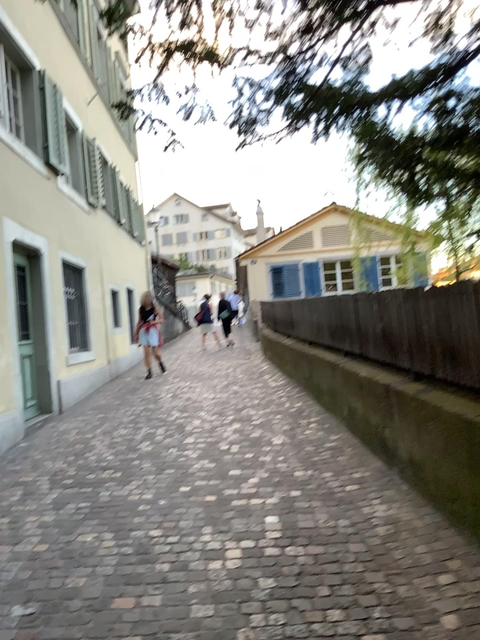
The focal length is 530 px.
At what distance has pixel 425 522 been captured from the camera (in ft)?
10.0

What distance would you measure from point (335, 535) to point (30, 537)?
1789mm

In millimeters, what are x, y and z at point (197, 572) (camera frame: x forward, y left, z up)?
(2670, 207, -1300)

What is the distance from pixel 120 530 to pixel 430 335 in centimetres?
226

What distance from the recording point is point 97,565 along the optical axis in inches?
110

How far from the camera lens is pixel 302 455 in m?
4.53

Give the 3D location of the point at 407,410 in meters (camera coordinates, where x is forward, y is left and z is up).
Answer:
(3.68, -1.16, -0.67)

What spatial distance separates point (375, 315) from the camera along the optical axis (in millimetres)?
4457

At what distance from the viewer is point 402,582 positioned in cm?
249

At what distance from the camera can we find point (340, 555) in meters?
2.77

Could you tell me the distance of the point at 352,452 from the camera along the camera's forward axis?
14.8ft

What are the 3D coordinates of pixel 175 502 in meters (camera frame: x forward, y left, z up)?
(3.58, 0.43, -1.27)

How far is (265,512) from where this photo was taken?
3.36 meters

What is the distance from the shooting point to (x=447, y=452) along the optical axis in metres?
3.00

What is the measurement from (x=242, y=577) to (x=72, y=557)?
96 centimetres
